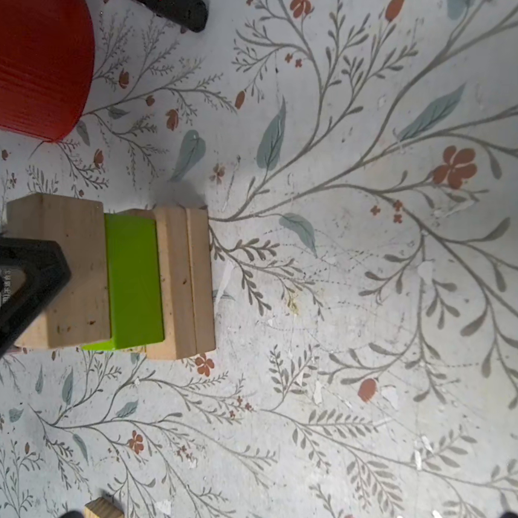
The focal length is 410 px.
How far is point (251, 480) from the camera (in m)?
0.23
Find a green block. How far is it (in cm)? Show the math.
Position in the image: (132, 244)
Opposite edges: (122, 349), (144, 217)
Apparent span = √((144 - 122)² + (349 - 217)²) = 134 px
Actual span ≈ 6.2 cm
Distance = focal length · actual span / apparent span = 410 · 6.2 / 134 = 19.0 cm
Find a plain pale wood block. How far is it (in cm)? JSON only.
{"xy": [104, 516], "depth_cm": 28.7}
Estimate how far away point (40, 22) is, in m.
0.25
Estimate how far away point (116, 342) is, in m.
0.19
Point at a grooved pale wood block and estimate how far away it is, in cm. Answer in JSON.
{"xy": [197, 214], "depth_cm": 22.4}
